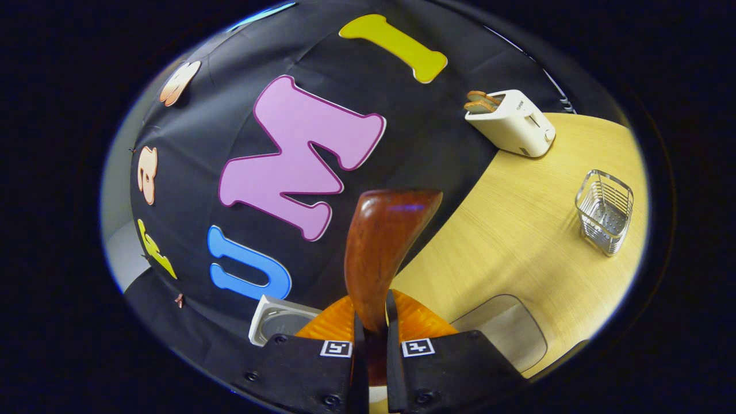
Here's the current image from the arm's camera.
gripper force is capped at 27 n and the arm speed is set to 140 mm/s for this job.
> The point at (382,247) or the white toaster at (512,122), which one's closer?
point at (382,247)
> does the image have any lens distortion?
yes, it's a strong fisheye view with black all around the edges.
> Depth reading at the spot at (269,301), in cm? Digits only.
31.5
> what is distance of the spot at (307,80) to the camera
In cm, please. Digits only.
28.2
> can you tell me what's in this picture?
a fisheye view from a gripper holding a glossy brown wooden-looking object, with a pale wood table, a toaster, a wire basket and big colourful letters on a dark backdrop.
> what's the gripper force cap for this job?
it's capped at 27 n.
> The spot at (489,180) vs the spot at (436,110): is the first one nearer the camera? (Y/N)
N
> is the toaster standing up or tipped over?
it's standing upright on the table.
